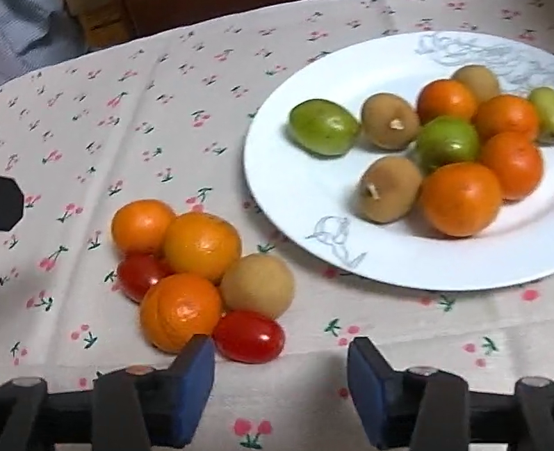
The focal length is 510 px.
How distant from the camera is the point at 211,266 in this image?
209mm

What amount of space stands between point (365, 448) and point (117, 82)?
334 millimetres

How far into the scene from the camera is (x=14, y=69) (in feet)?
1.98

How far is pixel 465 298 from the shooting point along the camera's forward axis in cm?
19.1

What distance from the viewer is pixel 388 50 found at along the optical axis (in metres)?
0.31

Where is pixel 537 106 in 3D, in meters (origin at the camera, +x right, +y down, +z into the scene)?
(0.128, -0.059, 0.228)

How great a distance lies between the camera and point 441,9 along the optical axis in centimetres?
36.5

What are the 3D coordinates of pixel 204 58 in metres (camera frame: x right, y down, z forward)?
(-0.056, -0.128, 0.380)

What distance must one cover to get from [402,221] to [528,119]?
0.08 meters

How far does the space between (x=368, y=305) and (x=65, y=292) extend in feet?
0.48

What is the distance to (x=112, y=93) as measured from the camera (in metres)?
0.38

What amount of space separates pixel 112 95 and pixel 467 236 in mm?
287

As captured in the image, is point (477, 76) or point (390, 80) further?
point (390, 80)

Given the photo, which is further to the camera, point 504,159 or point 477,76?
point 477,76

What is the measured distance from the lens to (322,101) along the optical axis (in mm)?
255

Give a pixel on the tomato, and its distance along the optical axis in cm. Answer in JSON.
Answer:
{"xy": [249, 336], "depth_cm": 18.5}

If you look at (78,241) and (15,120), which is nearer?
(78,241)

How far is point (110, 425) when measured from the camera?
74 mm
